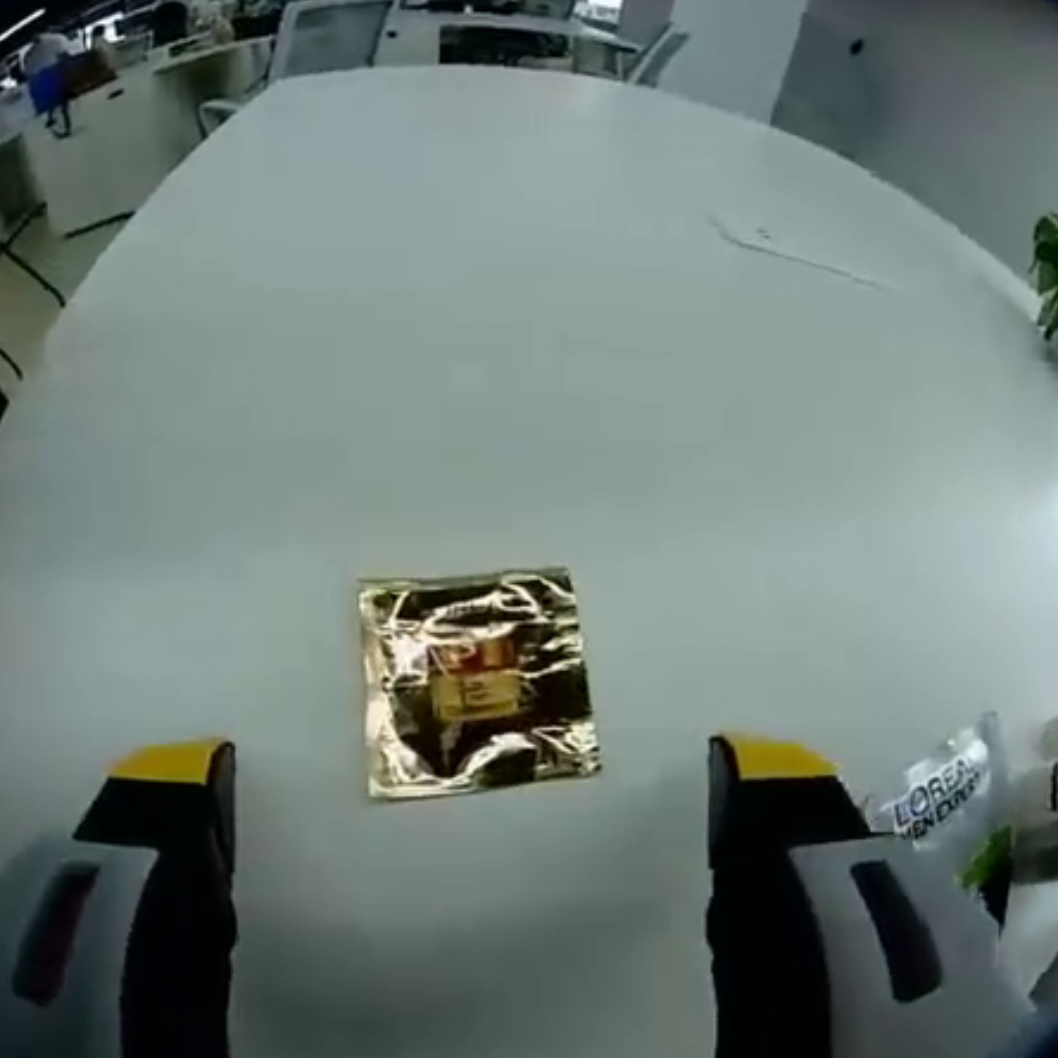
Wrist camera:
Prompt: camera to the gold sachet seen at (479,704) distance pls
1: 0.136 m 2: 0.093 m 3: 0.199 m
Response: 1

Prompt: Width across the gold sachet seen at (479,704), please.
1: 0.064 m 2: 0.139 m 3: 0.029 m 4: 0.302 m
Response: 1

